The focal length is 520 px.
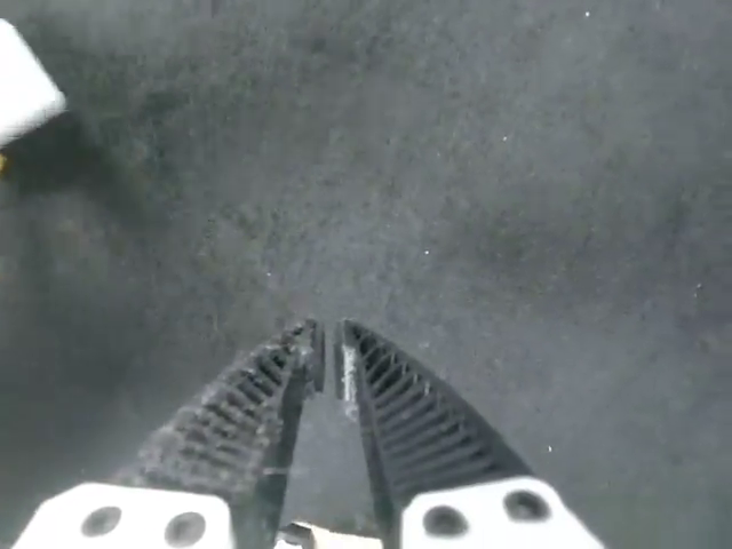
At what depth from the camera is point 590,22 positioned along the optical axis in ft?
0.526

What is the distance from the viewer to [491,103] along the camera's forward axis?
0.549 feet

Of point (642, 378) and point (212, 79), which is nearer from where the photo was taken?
point (212, 79)

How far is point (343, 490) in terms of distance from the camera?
0.687 ft

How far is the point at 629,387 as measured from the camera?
0.194 meters

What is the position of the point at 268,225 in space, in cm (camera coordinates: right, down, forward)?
(-3.2, -1.4, 18.0)

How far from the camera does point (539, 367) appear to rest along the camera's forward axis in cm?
19.3

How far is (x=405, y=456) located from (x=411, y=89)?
12.0cm

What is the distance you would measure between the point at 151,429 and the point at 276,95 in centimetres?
13.5

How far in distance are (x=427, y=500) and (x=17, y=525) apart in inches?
8.75

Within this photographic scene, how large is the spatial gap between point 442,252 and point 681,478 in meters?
0.134

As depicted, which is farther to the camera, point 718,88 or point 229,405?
point 718,88

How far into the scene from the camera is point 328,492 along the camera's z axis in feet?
0.688

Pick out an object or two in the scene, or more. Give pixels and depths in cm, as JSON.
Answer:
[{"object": "black matte table", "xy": [515, 173], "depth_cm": 17.3}]

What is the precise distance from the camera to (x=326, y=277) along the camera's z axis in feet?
0.607

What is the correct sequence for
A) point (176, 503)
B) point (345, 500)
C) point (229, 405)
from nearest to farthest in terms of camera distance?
point (176, 503), point (229, 405), point (345, 500)

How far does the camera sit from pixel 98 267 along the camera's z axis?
0.607 feet

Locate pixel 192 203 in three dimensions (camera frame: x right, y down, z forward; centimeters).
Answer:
(-5.7, -2.2, 17.8)
